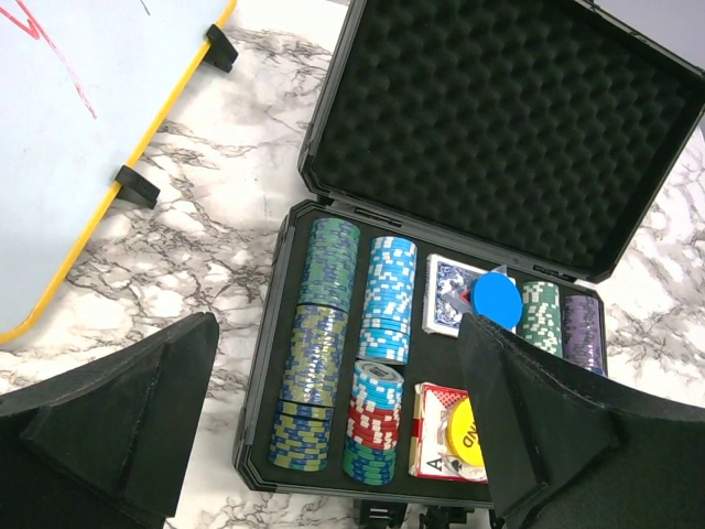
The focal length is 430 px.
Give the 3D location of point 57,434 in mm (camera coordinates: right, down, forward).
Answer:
(-48, 27, 69)

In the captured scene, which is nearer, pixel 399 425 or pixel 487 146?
pixel 399 425

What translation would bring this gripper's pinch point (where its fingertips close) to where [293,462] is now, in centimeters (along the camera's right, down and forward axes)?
(-3.3, 10.2, 12.2)

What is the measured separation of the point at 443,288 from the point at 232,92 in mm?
261

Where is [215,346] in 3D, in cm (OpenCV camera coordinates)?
(-4.8, 2.6, 14.8)

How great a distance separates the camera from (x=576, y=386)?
0.272 feet

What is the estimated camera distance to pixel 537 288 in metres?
0.394

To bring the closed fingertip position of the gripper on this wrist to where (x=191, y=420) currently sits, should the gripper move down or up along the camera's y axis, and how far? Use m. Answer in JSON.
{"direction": "down", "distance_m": 0.025}

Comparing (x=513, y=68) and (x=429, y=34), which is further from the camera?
(x=513, y=68)

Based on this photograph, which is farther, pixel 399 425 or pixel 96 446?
pixel 399 425

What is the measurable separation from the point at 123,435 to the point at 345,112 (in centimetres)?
30.0

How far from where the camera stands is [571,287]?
429 millimetres

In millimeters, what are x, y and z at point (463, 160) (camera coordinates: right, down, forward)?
(95, -97, 382)

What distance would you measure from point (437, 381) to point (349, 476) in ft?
0.323

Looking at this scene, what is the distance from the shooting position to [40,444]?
0.214 ft

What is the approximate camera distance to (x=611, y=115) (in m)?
0.396

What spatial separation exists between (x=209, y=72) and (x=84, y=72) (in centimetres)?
13.4

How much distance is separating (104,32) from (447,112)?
0.849 feet

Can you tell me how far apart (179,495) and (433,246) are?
0.295 m

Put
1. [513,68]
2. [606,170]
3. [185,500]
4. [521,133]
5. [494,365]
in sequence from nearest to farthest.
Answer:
[494,365] → [185,500] → [513,68] → [521,133] → [606,170]

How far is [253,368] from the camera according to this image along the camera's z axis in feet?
1.039

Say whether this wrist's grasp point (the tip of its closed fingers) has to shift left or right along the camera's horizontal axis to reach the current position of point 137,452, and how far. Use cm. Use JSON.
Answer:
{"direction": "left", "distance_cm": 4.1}

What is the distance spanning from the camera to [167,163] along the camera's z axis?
356 mm

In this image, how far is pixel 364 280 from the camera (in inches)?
13.41

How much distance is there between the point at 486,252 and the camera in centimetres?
39.8

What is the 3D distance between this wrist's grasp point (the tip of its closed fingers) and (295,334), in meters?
0.160

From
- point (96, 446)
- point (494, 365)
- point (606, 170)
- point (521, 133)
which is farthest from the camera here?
point (606, 170)
